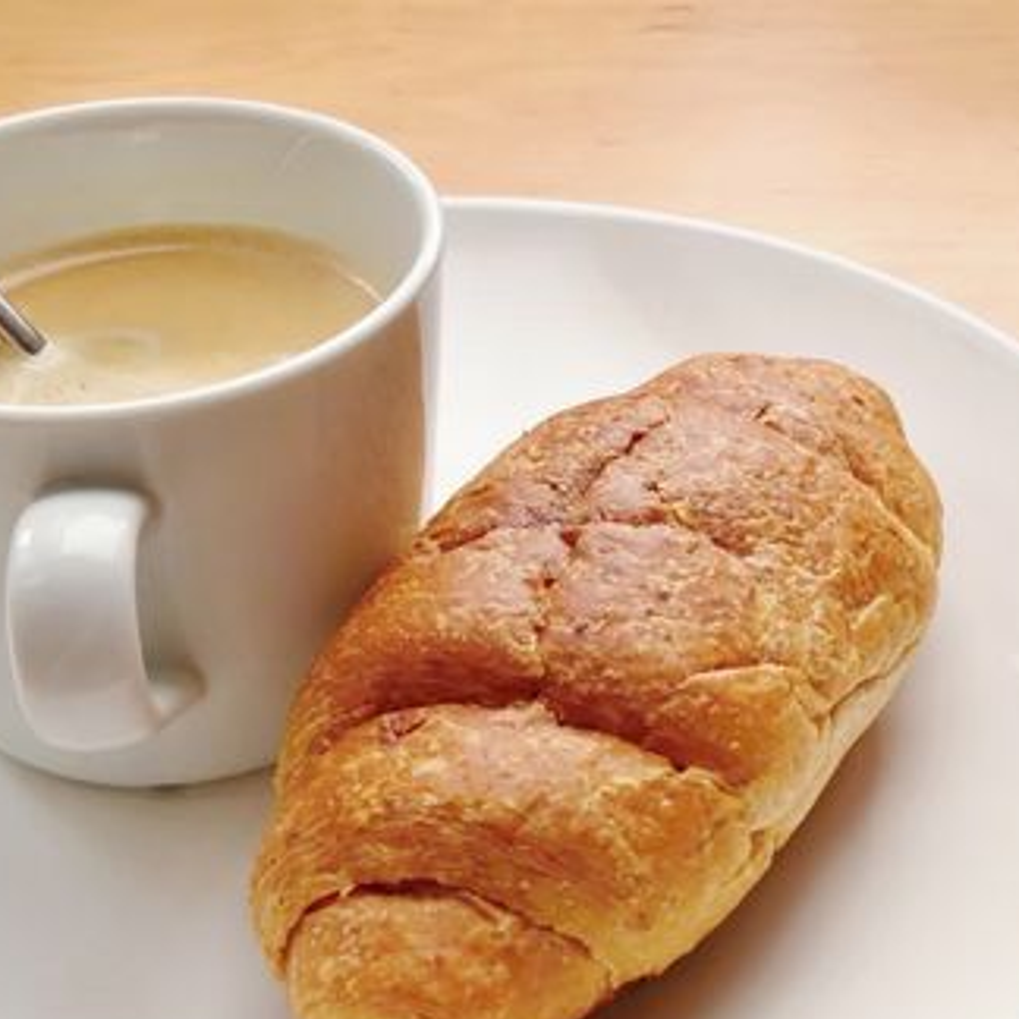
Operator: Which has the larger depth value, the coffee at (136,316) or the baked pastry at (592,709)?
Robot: The coffee, I'd say.
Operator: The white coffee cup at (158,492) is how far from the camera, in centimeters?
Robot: Somewhere near 36.7 centimeters.
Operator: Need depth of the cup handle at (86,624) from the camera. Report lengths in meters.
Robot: The camera is 0.351 meters from the cup handle at (86,624).
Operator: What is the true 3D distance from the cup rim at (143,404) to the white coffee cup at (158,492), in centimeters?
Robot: That's roughly 1.3 centimeters.
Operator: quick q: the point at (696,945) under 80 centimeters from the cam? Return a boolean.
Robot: True
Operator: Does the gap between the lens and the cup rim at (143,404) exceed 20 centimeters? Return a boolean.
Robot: True
